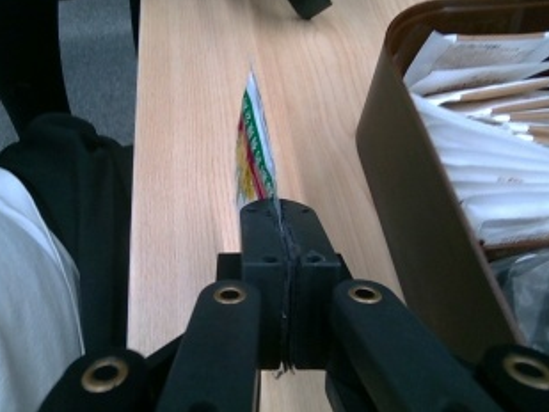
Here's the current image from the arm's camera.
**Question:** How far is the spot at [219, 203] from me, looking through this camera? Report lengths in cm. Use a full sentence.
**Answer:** From the lens, the spot at [219, 203] is about 20.1 cm away.

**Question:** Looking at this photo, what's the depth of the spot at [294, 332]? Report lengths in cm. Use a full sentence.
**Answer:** The depth of the spot at [294, 332] is 8.1 cm.

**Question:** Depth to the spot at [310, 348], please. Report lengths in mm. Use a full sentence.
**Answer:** The distance from the camera to the spot at [310, 348] is 82 mm.

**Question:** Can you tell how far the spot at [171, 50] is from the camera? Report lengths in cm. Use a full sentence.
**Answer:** From where the picture was taken, the spot at [171, 50] is about 26.3 cm away.

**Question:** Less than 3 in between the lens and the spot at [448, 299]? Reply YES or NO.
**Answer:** NO

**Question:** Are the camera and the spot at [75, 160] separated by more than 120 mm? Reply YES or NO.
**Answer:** YES

